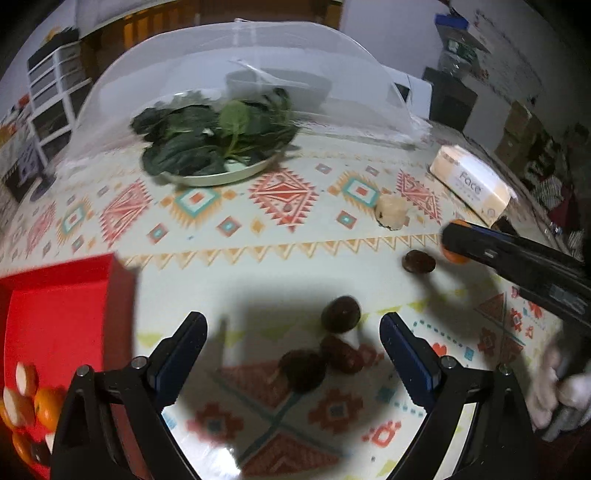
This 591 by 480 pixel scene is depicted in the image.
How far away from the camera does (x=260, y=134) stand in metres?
0.217

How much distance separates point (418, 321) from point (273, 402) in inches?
5.13

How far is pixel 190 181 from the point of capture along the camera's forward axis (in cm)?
21.6

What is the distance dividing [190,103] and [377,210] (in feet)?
1.340

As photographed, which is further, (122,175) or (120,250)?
(122,175)

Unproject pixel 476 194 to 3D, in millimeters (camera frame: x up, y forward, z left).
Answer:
(84, 250, -273)

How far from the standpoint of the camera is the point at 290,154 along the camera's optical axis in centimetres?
28.6

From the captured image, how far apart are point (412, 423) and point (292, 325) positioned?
121mm

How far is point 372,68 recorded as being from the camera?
0.943 feet

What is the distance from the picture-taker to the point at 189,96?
360 mm

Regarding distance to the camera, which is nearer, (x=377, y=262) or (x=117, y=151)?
(x=377, y=262)

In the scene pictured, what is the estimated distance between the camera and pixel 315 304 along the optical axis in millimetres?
166

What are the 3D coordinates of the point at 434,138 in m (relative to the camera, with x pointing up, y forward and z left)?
(0.286, 0.446, -0.359)

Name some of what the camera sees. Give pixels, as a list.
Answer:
- orange (455, 256)
- red tray (55, 318)

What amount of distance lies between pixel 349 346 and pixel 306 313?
41mm

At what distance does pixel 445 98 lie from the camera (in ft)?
3.078

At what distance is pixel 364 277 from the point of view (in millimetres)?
184

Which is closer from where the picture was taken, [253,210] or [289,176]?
[253,210]
